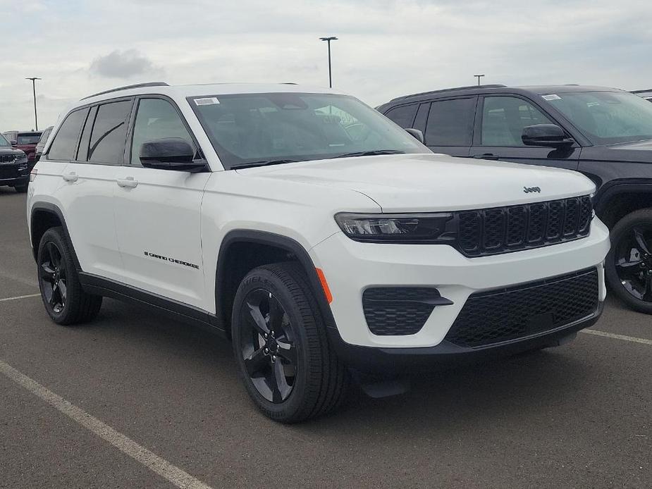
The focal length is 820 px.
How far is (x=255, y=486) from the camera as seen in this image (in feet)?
11.4

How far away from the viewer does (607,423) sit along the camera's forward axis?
4.01 m

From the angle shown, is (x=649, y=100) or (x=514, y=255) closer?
(x=514, y=255)

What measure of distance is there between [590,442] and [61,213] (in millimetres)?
4164

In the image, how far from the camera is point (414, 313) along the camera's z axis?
144 inches

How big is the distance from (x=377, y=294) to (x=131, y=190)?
224 cm

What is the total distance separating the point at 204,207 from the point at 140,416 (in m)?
1.18

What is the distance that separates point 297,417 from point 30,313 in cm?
377

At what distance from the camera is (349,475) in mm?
3559

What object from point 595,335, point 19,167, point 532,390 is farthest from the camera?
point 19,167

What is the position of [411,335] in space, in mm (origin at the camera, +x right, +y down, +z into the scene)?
(385, 405, 3656)

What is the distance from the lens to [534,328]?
3904 millimetres

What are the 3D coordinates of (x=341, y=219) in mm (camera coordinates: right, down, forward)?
(70, -114, 3707)

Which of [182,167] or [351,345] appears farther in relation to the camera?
[182,167]

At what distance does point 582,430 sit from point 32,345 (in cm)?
390

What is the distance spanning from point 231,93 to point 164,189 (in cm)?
78

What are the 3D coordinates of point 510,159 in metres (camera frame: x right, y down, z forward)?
(1.60, -0.74, 7.09)

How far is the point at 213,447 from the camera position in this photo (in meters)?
3.92

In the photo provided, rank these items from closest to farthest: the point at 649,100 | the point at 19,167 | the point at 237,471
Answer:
the point at 237,471 → the point at 649,100 → the point at 19,167

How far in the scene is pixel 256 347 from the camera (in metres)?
4.30

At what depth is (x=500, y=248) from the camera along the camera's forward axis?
3.81m

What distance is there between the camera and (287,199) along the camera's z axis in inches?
158

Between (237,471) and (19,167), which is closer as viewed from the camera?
(237,471)
